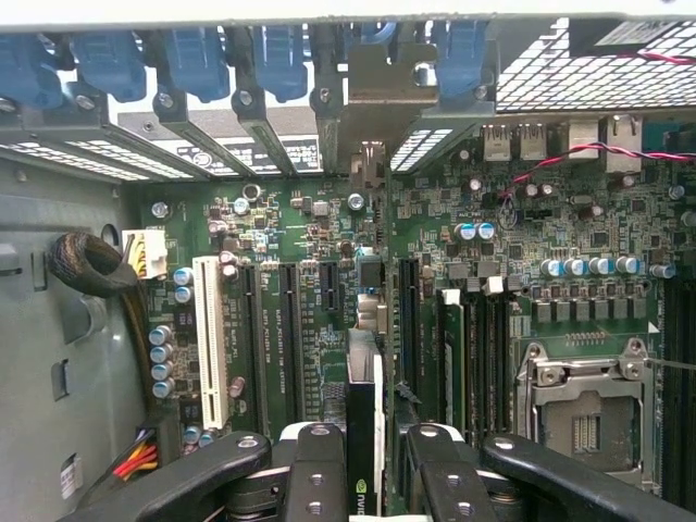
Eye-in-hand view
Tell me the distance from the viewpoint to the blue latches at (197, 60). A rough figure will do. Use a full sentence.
Along the camera's viewing axis, the blue latches at (197, 60) is 10 centimetres out.

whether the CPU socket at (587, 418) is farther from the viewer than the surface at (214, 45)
yes

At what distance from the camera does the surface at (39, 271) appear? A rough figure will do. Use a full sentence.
The surface at (39, 271) lies at roughly 15 centimetres from the camera.

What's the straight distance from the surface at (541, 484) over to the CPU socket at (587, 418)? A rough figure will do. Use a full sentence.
The distance of the surface at (541, 484) from the CPU socket at (587, 418) is about 17 centimetres.

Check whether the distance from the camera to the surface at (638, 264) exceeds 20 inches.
no

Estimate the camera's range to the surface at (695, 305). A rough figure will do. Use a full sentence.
In this image, the depth of the surface at (695, 305) is roughly 23 centimetres.

